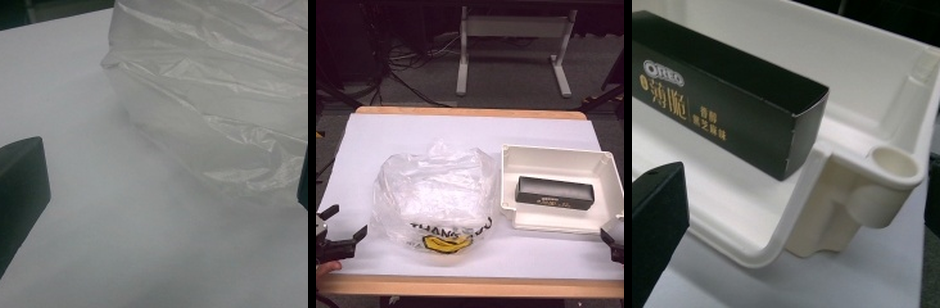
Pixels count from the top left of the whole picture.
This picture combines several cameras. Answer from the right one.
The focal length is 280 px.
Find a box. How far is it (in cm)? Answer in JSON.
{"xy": [704, 96], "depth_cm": 18.6}
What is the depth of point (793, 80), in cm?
18.4
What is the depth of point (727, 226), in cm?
15.8
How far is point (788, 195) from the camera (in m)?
0.183
